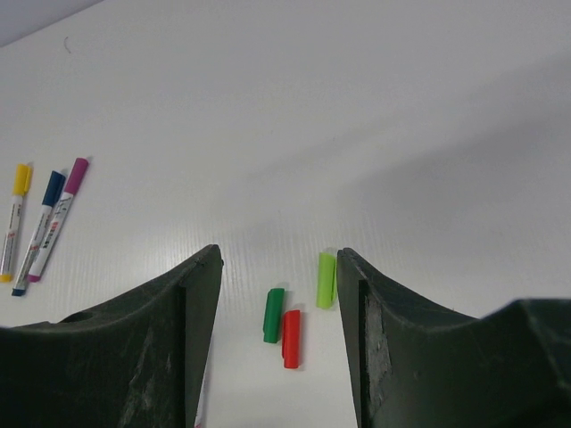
Suppose the blue cap near column 56, row 180 and the green cap near column 272, row 316 traded spots. Would the blue cap near column 56, row 180 then be farther from the camera than the green cap near column 272, row 316?
No
If the green cap near column 272, row 316 tows the magenta cap near column 80, row 167 behind it, which way is the pair heading in the image, left or right?
Right
In image pixel coordinates, with x growing rightward, does the red cap near column 292, row 316 have a smaller x value than the magenta cap near column 80, row 167?
No
If the green cap near column 272, row 316 tows the blue cap near column 56, row 180 behind it, which way is the pair heading in the image, left or right?
Right
Would the yellow cap near column 24, row 171 have to move rightward in the picture to reach its centre?
Yes
